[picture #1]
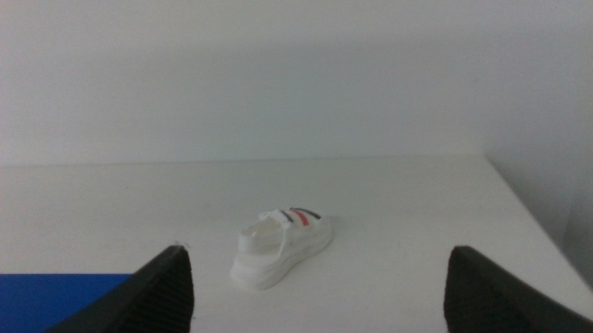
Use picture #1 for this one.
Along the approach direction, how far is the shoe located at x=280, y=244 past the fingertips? 27.0 centimetres
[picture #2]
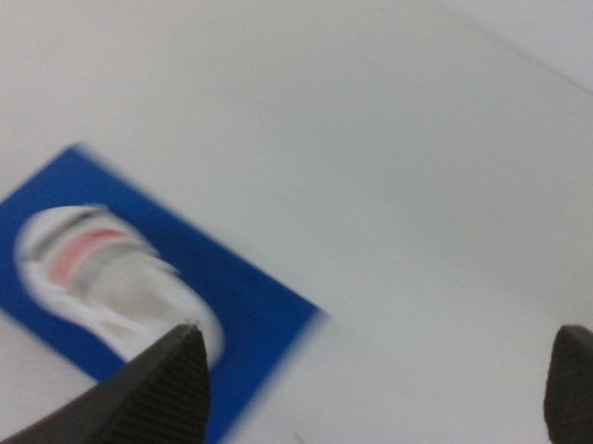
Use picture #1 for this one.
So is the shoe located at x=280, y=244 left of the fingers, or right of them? left
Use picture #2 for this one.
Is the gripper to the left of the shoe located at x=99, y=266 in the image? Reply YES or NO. NO
